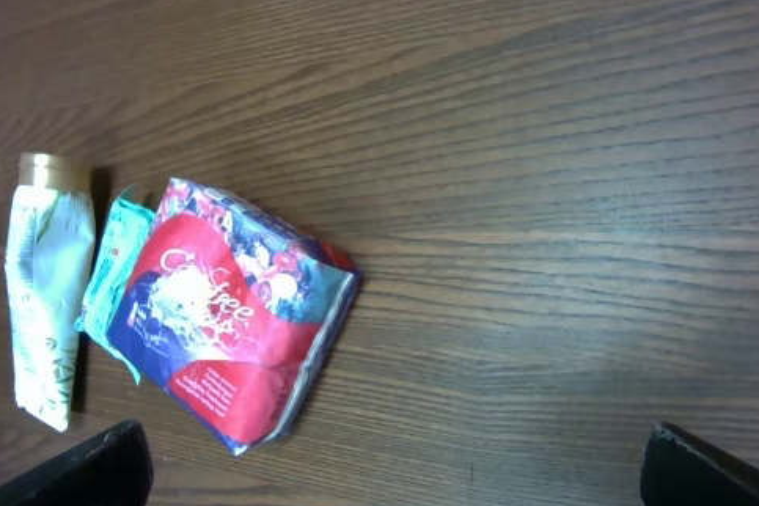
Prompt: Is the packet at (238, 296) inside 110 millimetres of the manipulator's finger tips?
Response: No

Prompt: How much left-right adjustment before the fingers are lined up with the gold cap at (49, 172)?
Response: I'd say 0.264 metres to the left.

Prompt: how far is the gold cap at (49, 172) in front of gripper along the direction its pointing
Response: 0.305 metres from the fingertips.

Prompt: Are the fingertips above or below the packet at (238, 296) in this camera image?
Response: The fingertips appear below the packet at (238, 296) in the camera image.

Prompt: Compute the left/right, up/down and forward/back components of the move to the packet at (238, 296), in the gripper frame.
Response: It's 0.087 metres to the left, 0.063 metres down and 0.178 metres forward.

